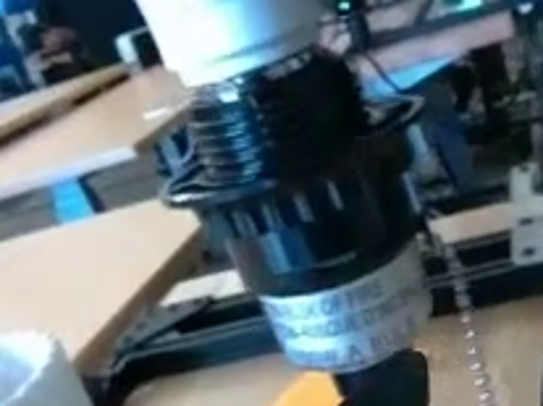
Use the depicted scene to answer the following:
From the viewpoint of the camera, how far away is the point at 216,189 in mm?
169

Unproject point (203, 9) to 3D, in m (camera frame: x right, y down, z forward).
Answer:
(-0.012, -0.036, 0.165)

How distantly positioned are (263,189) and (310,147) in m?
0.012

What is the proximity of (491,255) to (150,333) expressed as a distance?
0.257m

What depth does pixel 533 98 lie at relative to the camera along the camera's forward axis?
1.590 feet

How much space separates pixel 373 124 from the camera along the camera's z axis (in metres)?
0.169

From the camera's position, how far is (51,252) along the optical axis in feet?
3.829

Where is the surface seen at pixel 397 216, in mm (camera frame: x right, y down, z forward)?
(26, 3, 172)

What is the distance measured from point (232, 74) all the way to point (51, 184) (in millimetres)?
1898

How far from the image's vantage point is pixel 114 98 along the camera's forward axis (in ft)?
9.657

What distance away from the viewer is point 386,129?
0.168 meters

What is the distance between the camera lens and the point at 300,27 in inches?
6.52

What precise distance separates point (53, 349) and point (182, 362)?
0.239 m

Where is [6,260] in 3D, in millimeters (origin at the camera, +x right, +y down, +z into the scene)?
(-352, 80, 1226)

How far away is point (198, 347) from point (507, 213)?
245mm

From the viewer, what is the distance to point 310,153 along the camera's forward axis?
0.164 meters

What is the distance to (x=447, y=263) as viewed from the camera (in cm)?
54.8
